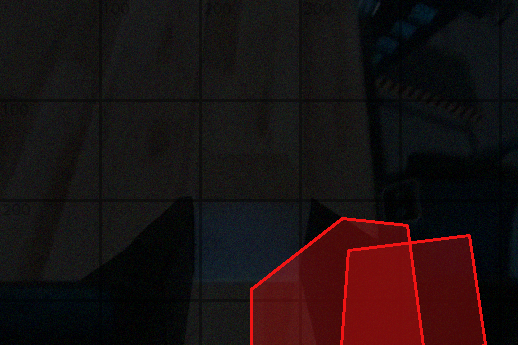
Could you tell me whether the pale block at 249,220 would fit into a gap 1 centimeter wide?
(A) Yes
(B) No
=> B
